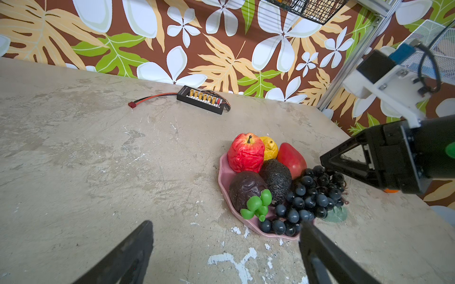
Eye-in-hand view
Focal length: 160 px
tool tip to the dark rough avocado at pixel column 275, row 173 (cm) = 19.5
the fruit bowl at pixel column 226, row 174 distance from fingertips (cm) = 20.7
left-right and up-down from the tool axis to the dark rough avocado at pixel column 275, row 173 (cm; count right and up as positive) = (8.4, -8.1)
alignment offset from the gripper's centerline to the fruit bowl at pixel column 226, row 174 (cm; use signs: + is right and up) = (0.1, -10.2)
